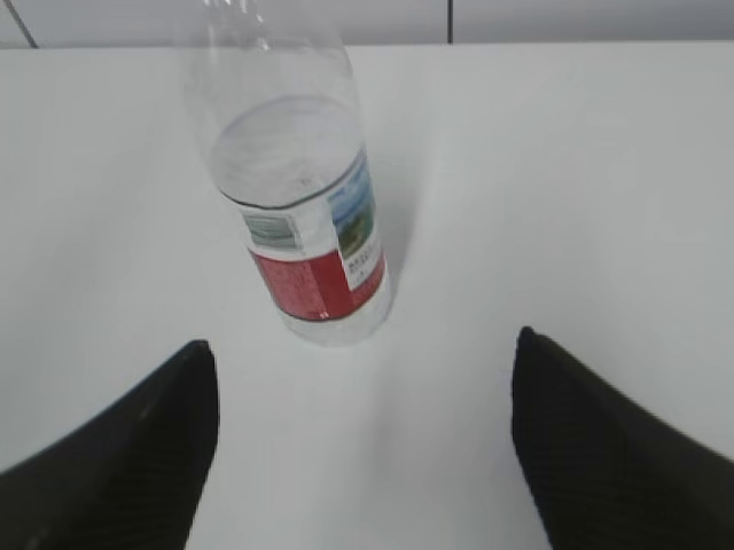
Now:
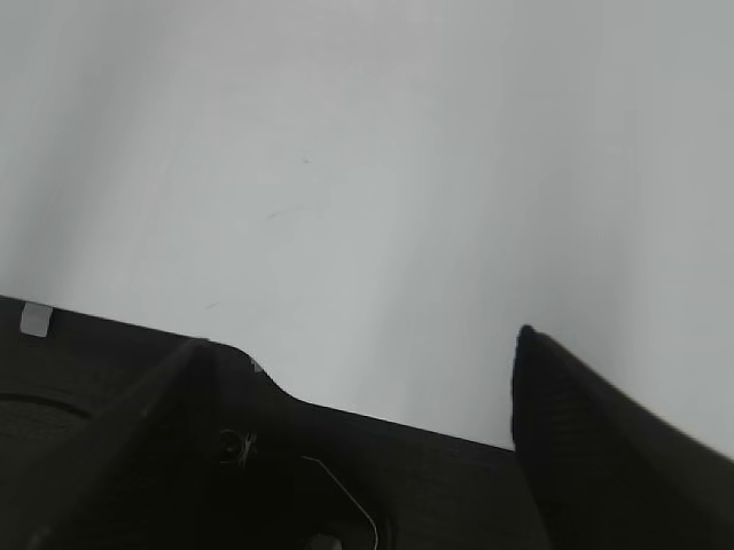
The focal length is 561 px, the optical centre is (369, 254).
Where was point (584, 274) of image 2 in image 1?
out of view
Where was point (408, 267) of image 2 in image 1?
out of view
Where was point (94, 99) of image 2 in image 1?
out of view
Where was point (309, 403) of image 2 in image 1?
out of view
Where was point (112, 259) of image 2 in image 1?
out of view
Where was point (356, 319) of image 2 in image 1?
out of view
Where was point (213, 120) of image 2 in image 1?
out of view
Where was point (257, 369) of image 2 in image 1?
out of view
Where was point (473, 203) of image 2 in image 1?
out of view
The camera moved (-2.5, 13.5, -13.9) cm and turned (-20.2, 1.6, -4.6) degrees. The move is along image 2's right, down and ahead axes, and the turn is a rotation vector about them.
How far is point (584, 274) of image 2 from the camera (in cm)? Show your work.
Match in image 1: out of view, so can't triangulate
Depth ~ 37.1 cm
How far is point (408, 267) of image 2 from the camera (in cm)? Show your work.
Match in image 1: out of view, so can't triangulate
Depth ~ 38.2 cm
